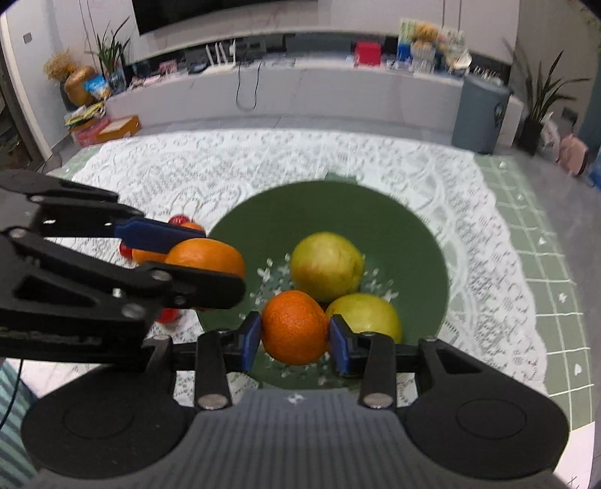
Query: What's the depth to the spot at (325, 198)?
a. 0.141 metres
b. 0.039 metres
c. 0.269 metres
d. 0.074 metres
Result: c
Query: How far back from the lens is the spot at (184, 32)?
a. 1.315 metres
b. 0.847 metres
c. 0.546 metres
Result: a
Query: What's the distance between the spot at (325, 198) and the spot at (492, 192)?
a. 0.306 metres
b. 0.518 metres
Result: a
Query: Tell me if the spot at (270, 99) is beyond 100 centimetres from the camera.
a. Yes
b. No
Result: a
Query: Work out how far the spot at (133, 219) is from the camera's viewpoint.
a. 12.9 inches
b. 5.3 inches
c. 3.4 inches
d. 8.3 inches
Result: b
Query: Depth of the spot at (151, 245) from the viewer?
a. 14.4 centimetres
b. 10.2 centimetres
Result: a
